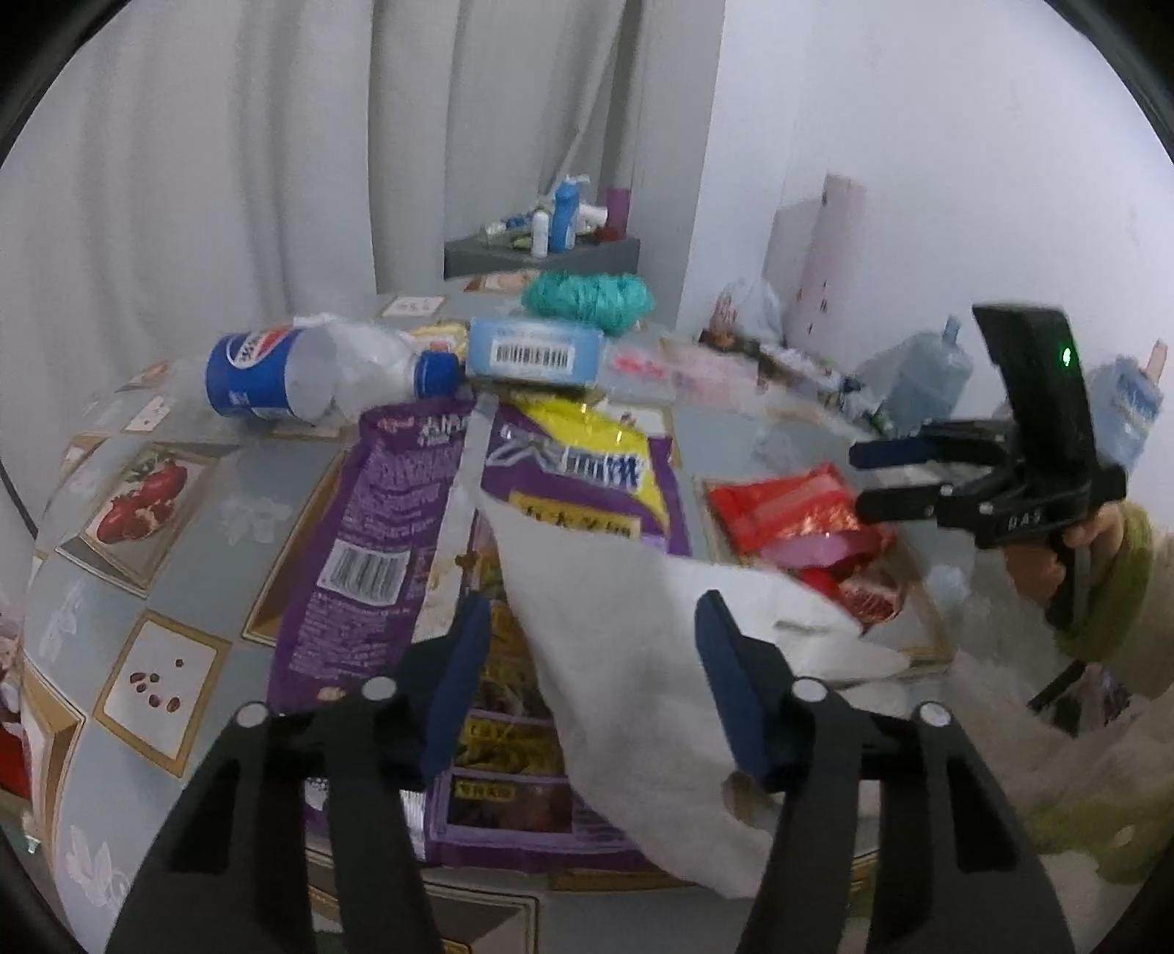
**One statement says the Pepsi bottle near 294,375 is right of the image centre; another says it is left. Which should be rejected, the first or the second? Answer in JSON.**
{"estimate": "the first"}

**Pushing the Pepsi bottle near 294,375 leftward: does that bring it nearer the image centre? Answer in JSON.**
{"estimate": "no"}

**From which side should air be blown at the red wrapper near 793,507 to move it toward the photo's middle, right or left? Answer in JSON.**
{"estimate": "right"}

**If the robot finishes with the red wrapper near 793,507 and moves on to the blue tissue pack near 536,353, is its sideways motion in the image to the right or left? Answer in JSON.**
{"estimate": "left"}

